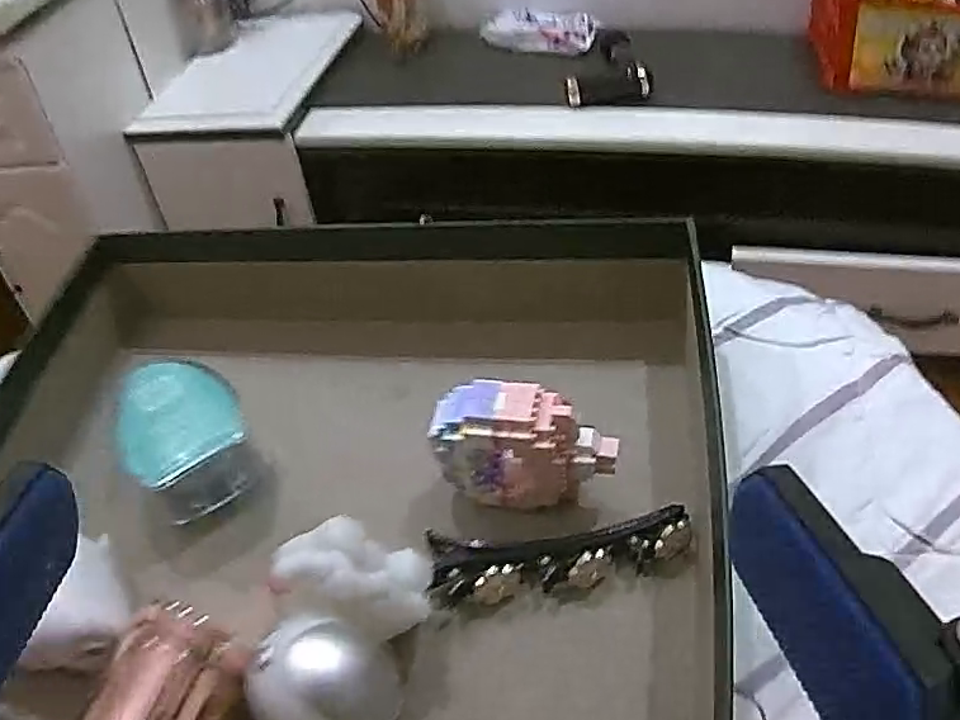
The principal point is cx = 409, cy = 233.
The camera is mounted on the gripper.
- Where would the pink block toy be in the camera's coordinate system (x right, y up, z forward)? Give x, y, z in m.
= [0.038, -0.062, 0.245]
- With the camera at the origin and axes x right, y up, z forward, what are the coordinates of the white figurine in m?
= [-0.014, -0.092, 0.214]
- Using the camera axes x right, y up, z forward, what are the x, y, z coordinates of the black jewelled hair clip in m?
= [0.054, -0.104, 0.243]
- Taking the camera as the origin, where is the silver ball? Express it as x, y, z in m along x right, y up, z forward.
= [-0.020, -0.121, 0.195]
